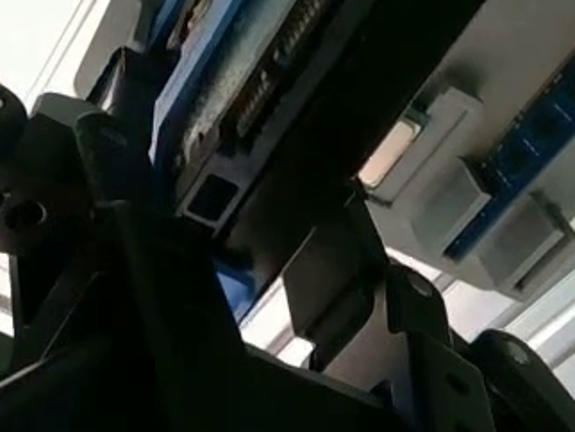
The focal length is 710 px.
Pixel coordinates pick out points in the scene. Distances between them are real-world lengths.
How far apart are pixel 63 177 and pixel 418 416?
0.191 feet

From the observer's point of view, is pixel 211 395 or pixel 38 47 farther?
pixel 38 47

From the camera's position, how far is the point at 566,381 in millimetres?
382

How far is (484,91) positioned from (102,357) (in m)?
0.23

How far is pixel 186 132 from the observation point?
0.12 m

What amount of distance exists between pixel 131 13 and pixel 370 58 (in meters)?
0.16

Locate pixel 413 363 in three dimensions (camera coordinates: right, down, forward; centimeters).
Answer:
(1.6, 1.9, 9.8)

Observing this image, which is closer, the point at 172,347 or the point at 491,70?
the point at 172,347

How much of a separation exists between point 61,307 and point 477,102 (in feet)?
0.67

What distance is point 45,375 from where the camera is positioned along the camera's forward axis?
0.237ft

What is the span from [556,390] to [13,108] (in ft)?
0.31

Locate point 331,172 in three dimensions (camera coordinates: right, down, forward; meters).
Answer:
(0.006, -0.007, 0.108)

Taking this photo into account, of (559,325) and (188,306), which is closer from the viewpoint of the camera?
(188,306)

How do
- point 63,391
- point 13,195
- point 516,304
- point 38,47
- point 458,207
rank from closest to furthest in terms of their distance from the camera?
point 63,391 → point 13,195 → point 38,47 → point 458,207 → point 516,304

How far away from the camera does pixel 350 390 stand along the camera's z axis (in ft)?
0.32

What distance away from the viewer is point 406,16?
0.311 feet

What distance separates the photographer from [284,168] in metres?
0.11

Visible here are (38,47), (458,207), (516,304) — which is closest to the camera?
(38,47)

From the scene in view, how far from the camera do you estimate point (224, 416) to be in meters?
0.07

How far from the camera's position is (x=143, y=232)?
0.295 feet

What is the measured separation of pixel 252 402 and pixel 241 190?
0.04m

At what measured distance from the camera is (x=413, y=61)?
3.88 inches

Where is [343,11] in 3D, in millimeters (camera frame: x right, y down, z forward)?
(7, -28, 96)
